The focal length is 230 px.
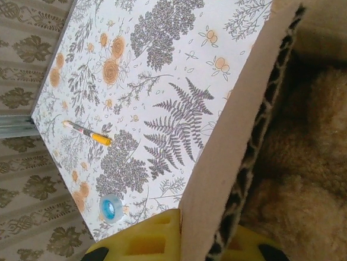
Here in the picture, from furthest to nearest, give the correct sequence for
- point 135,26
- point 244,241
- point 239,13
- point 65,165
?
point 65,165, point 135,26, point 239,13, point 244,241

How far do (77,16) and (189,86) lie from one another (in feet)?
0.93

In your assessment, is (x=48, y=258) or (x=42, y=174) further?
(x=42, y=174)

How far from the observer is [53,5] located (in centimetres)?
45.2

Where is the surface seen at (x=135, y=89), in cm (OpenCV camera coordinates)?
(-5.7, -6.2, 35.8)

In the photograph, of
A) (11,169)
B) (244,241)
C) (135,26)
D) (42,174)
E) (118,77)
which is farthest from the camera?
(42,174)

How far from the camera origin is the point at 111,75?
1.276 feet

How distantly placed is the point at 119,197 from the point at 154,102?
184 millimetres

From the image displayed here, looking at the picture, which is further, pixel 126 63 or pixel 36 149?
pixel 36 149

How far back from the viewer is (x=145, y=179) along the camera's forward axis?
362 mm

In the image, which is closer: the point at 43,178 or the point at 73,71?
the point at 73,71

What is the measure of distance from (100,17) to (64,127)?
235 mm

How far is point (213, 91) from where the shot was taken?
282 mm

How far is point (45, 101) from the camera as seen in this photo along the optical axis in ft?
1.74

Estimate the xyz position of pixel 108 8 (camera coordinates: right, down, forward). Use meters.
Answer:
(-0.105, -0.198, 0.380)

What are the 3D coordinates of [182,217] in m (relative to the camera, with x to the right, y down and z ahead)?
(0.003, 0.031, 0.081)

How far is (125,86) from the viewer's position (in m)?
0.37

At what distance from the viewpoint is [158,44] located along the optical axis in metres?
0.33

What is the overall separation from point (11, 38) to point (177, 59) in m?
0.36

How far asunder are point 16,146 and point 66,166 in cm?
18.8

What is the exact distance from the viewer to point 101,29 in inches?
15.52

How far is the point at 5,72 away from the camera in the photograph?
1.645 feet

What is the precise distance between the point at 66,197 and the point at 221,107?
0.48 meters
